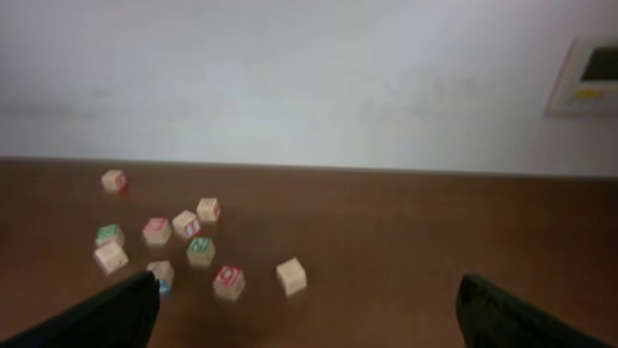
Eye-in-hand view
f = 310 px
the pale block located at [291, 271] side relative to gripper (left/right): left
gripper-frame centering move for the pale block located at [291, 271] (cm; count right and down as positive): -2, 23
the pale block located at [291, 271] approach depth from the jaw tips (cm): 26
